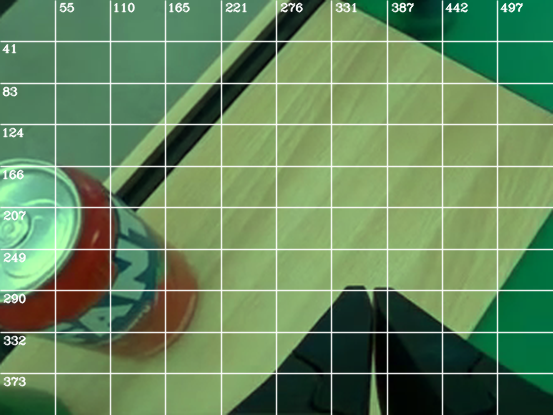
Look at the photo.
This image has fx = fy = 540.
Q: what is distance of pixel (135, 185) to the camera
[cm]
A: 37.0 cm.
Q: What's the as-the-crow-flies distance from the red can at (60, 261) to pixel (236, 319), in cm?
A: 12.3 cm.
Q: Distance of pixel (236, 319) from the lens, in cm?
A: 29.4 cm.
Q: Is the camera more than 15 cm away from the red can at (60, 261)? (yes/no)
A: Yes.
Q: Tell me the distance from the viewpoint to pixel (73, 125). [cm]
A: 145.0 cm.
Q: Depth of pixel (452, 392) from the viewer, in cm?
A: 6.2 cm.
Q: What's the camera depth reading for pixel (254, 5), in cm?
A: 149.0 cm.
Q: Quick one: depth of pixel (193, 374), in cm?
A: 28.7 cm.
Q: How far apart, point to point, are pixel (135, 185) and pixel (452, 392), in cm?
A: 33.0 cm.
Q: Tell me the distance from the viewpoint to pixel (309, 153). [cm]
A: 32.6 cm.
